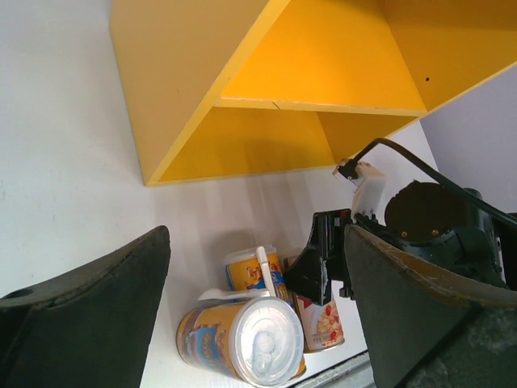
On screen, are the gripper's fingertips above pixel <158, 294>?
yes
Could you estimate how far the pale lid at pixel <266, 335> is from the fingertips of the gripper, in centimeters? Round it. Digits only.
13
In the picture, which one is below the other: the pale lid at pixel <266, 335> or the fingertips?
the pale lid at pixel <266, 335>
